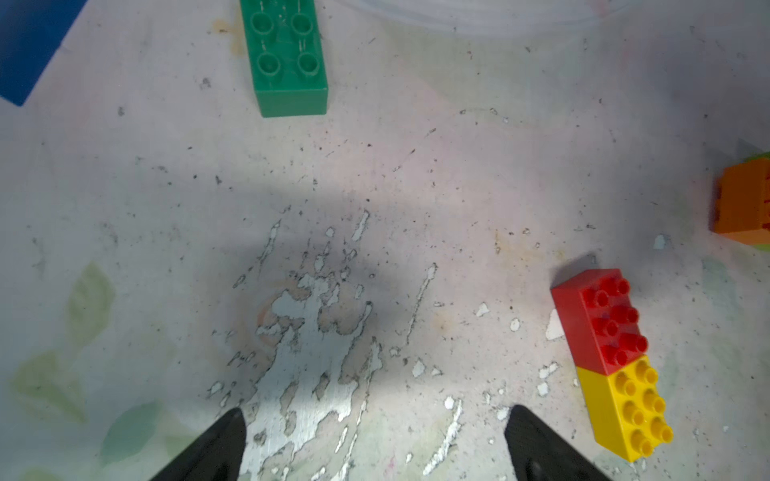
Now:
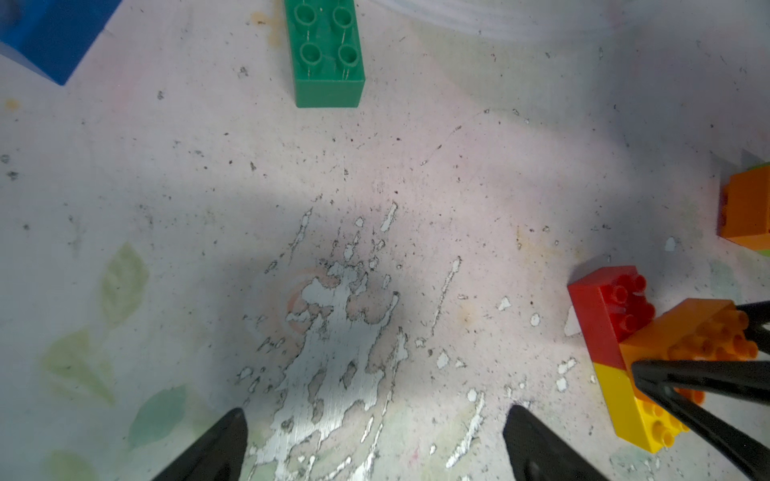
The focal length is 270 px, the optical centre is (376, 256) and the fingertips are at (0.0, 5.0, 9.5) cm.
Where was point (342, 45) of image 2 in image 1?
[302, 53]
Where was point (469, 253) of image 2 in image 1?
[445, 259]
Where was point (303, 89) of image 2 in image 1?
[265, 100]
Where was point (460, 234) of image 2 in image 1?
[435, 240]
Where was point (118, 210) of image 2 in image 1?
[82, 230]
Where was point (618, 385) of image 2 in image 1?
[599, 391]
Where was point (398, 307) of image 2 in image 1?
[371, 317]
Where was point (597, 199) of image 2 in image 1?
[581, 198]
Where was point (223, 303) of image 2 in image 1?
[191, 319]
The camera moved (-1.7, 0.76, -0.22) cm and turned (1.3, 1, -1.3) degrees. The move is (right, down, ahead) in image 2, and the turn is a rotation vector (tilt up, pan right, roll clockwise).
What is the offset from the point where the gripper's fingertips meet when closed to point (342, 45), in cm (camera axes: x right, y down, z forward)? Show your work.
Match in image 1: (302, 53)
Lens distortion: small
Without the rotation = (302, 53) rotated by (-1.3, -1, 1.3) degrees = (303, 60)
Disparity in x = 303 - 342 = -39 px
Pixels from centre = 303 - 376 = -73 px
Depth = (focal length * move right - pixels from centre * move ahead) / disparity = (270 * (-1.7) - (-73) * (-0.22)) / (-39) = (-459 - 16.06) / (-39) = -475.06 / (-39) = 12.2 cm
Right of the camera ≈ -1.5 cm
Down from the camera ≈ -9.0 cm
From the fingertips = (right, down, depth) - fingertips = (-1.5, -9.0, 12.2) - (0.0, 5.0, 9.5) = (-1.5, -14.0, 2.7) cm
Between the fingers? no
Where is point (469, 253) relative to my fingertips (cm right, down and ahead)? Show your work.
Match in image 1: (445, 259)
Lens distortion: small
Without the rotation = (445, 259) rotated by (-1.3, -1, 1.3) degrees = (440, 267)
Disparity in x = 440 - 469 = -29 px
Pixels from centre = 440 - 376 = 64 px
Depth = (focal length * move right - pixels from centre * move ahead) / disparity = (270 * (-1.7) - 64 * (-0.22)) / (-29) = (-459 - (-14.08)) / (-29) = -444.92 / (-29) = 15.3 cm
Right of the camera = (x - centre x) * depth / focal length = (469 - 376) * 15.3 / 270 = 5.3 cm
Down from the camera = (y - centre y) * depth / focal length = (253 - 256) * 15.3 / 270 = -0.2 cm
From the fingertips = (right, down, depth) - fingertips = (5.3, -0.2, 15.3) - (0.0, 5.0, 9.5) = (5.3, -5.2, 5.8) cm
Between the fingers? no
